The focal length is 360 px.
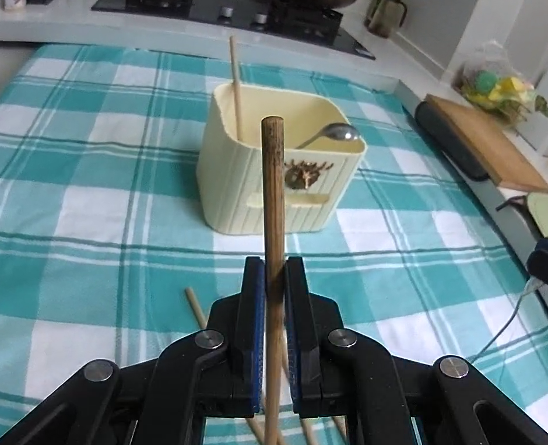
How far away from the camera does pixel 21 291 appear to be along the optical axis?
275mm

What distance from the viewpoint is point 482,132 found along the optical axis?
69.3cm

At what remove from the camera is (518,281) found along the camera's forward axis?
0.49 metres

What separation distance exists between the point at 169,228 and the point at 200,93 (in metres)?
0.32

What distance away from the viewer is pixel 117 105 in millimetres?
510

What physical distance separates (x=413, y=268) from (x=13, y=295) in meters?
0.47

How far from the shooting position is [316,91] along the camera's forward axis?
0.74 metres

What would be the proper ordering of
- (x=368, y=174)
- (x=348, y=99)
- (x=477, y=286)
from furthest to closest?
(x=348, y=99), (x=368, y=174), (x=477, y=286)

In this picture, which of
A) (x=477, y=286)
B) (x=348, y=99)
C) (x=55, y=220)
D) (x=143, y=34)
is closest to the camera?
(x=55, y=220)

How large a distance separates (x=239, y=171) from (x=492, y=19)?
1017 millimetres

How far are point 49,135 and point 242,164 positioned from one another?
11.90 inches

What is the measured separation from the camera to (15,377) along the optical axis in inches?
8.78

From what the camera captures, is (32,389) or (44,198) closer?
(32,389)

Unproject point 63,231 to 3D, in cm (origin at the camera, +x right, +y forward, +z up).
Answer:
(-22.2, 33.6, -1.5)

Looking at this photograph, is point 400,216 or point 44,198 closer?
point 44,198

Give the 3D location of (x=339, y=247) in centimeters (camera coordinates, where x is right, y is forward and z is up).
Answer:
(8.2, 44.6, -3.2)

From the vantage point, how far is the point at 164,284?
1.110 feet

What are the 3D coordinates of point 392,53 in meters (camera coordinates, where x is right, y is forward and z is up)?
(0.388, 1.024, 0.533)

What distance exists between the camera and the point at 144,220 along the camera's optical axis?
0.38 m

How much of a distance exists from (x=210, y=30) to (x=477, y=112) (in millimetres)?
697

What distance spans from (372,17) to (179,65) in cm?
91.1

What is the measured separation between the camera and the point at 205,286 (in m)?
0.35

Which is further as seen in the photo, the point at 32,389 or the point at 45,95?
the point at 45,95
